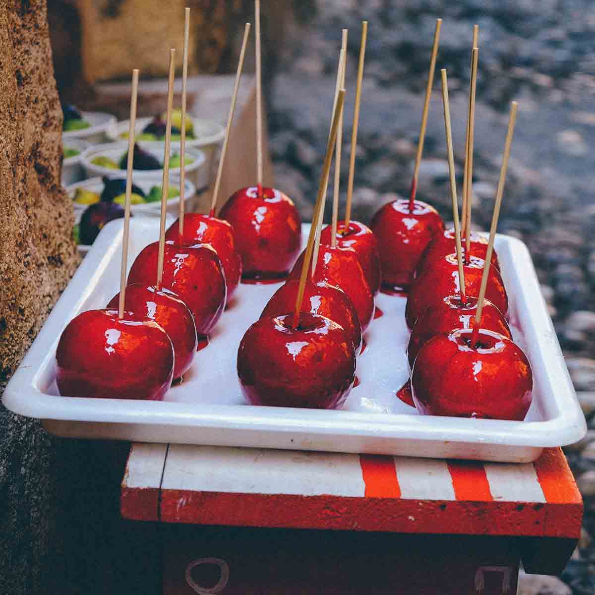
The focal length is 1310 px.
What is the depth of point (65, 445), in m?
1.050
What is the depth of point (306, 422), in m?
0.792
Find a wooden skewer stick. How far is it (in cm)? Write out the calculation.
Pixel: (128, 190)
Edges: (121, 316), (136, 68)
Size in pixels = √((136 - 121)² + (316 - 68)²) = 248 px
Real size ≈ 15.7 cm
Distance from the camera = focal length × real size / size in pixels = 1310 × 15.7 / 248 = 82.9 cm
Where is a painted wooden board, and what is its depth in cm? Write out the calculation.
Pixel: (350, 491)
Edges: (125, 484), (579, 502)
Size in pixels = √((579 - 125)² + (502 - 484)²) = 454 px
Real size ≈ 27.3 cm
Distance from the camera = focal length × real size / size in pixels = 1310 × 27.3 / 454 = 78.8 cm
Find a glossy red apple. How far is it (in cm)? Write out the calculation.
Pixel: (472, 377)
Edges: (412, 372), (532, 383)
Size in pixels = √((532 - 412)² + (383 - 372)²) = 121 px
Real size ≈ 7.6 cm
Distance from the camera = focal length × real size / size in pixels = 1310 × 7.6 / 121 = 82.3 cm
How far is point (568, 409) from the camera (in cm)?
81.6
